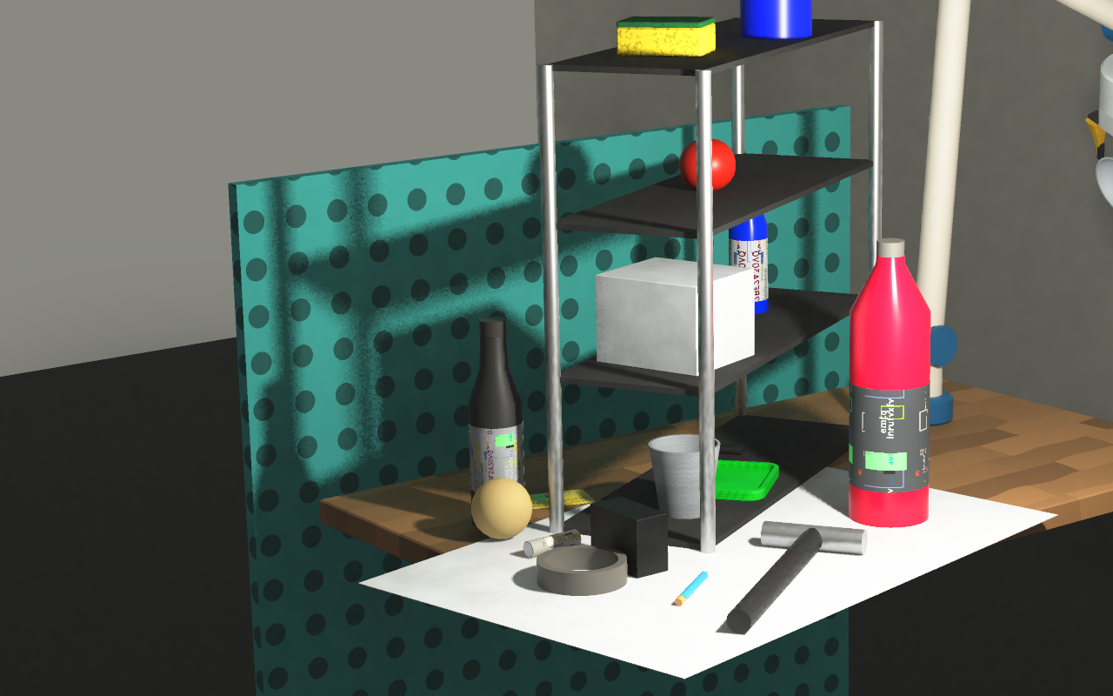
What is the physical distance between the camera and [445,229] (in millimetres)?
3047

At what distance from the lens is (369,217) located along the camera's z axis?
2.979 metres

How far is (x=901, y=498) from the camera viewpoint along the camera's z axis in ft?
8.751

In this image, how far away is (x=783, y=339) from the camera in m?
2.796

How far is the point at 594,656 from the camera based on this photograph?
130.24 inches

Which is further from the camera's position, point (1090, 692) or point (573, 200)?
point (1090, 692)

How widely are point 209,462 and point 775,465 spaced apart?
342.7 cm

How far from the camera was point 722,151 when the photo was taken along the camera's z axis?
2.756 metres

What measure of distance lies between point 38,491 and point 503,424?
3428 millimetres

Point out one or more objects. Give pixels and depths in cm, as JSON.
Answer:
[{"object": "sponge", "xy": [666, 36], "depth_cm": 260.5}, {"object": "ball", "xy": [501, 508], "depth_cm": 263.2}]

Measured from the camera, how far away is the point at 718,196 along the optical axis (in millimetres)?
2751

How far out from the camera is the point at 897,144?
6.159 m

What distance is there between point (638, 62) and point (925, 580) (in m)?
2.710

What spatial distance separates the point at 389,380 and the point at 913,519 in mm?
713

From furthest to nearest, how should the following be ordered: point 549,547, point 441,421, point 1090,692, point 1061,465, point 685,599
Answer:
point 1090,692 > point 441,421 > point 1061,465 > point 549,547 > point 685,599

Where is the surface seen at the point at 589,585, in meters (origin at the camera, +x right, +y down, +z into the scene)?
(0.034, 0.241, 2.474)

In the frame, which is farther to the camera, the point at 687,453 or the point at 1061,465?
the point at 1061,465

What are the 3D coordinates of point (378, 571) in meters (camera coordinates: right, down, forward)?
(-0.224, 0.281, 3.077)
